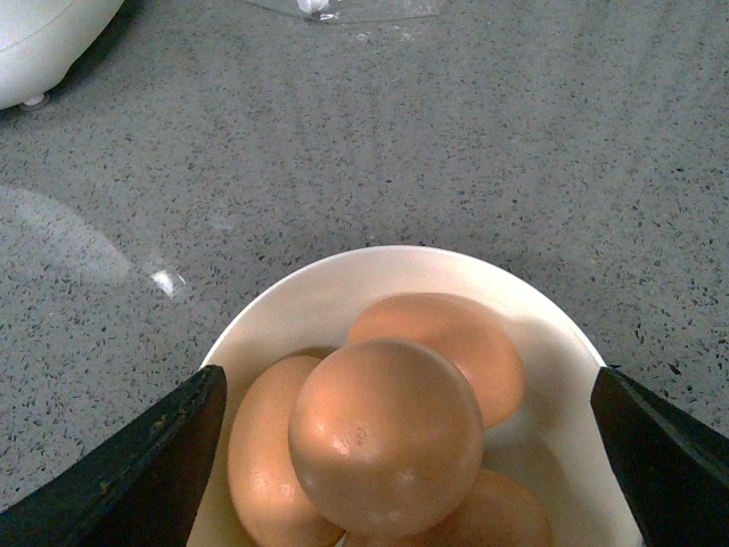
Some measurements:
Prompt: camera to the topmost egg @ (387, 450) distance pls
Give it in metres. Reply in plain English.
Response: Approximately 0.082m.

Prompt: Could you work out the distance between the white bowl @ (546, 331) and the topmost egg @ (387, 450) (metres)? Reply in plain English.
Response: Best guess: 0.066m.

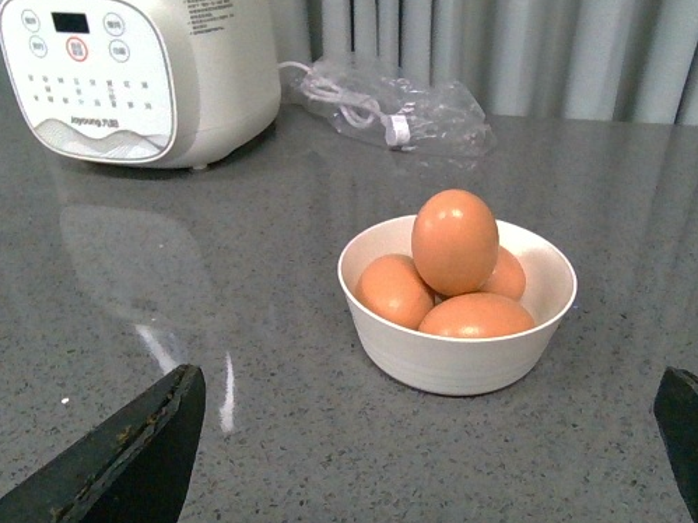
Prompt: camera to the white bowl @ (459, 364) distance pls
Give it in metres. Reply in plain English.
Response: Approximately 0.239m.

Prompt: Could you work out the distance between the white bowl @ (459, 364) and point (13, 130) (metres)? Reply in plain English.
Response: Best guess: 0.594m.

